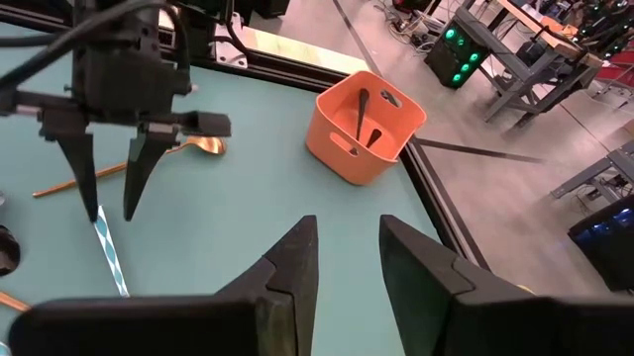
Measured from the camera, the closer of point (67, 111) and point (143, 197) is point (67, 111).
Measured from the camera, the closer of point (173, 85) and point (427, 303) is point (427, 303).
Measured from the camera, the closer of point (144, 132) and point (250, 233) is point (144, 132).
The distance separating point (427, 303) and point (173, 85) is roughly 20.9 cm.
